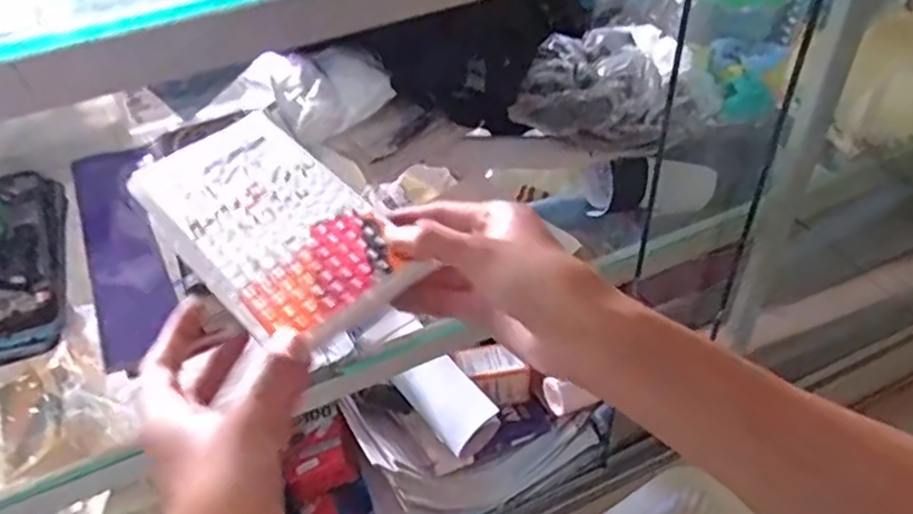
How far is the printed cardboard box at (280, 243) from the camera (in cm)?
36.9
